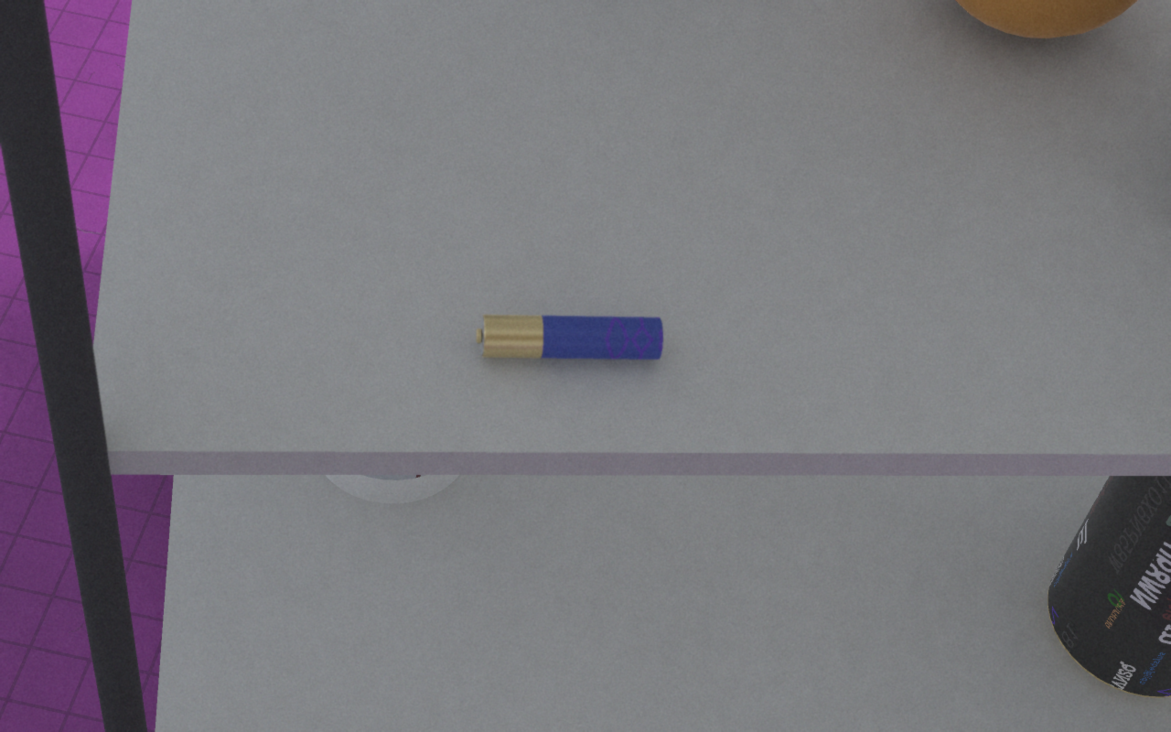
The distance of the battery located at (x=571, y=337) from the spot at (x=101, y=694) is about 167 millimetres.
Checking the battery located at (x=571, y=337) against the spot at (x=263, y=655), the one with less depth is the battery located at (x=571, y=337).
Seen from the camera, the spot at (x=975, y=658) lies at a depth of 668 millimetres.
